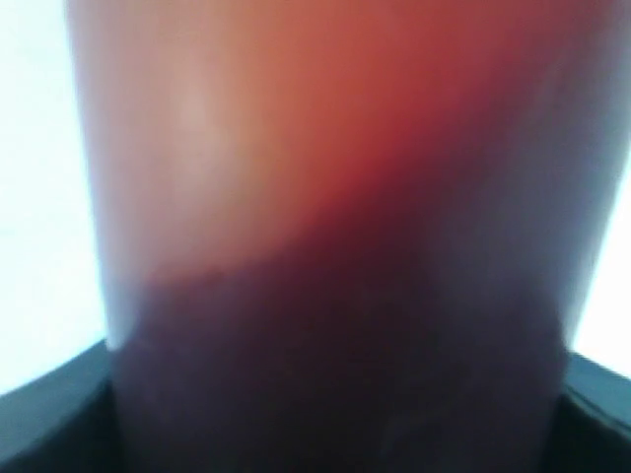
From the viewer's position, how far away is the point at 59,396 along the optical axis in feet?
0.227

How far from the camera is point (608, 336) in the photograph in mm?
275

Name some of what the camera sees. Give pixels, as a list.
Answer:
- bottle [335,197]

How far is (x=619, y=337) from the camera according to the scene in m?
0.272

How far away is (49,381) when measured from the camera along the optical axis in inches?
2.87

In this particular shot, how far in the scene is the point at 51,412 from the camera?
0.215ft

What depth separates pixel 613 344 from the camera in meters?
0.271
